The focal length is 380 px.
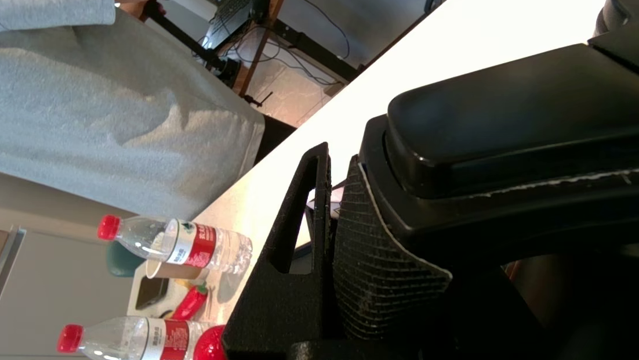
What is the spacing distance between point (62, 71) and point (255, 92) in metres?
0.87

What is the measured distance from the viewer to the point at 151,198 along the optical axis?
780mm

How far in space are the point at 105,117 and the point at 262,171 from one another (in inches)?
11.13

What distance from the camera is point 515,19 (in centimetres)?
34.6

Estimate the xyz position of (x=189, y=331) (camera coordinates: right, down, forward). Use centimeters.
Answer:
(-18.6, 21.8, 54.7)

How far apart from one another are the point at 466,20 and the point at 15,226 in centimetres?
225.2

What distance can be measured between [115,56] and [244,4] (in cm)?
57.2

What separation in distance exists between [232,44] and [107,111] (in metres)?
0.55

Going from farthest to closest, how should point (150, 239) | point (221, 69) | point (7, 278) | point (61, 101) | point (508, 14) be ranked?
point (7, 278) > point (221, 69) > point (61, 101) > point (150, 239) > point (508, 14)

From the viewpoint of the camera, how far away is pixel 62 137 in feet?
2.12

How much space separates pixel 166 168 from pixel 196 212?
0.14 m

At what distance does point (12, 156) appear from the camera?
2.137 ft

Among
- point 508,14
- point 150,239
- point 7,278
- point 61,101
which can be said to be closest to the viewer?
point 508,14

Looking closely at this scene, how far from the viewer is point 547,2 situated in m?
0.33

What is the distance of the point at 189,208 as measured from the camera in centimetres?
81.8

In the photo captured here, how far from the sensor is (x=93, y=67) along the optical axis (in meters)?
0.62

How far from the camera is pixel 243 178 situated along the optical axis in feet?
2.31

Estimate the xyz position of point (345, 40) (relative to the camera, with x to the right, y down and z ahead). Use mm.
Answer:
(118, -630, 1695)

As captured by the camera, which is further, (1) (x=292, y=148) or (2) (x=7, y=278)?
(2) (x=7, y=278)

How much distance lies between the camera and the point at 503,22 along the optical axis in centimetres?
35.6

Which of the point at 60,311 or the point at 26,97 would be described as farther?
the point at 60,311

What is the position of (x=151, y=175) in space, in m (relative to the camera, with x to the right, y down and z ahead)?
(-0.327, -0.010, 0.742)

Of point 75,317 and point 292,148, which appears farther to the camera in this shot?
point 75,317
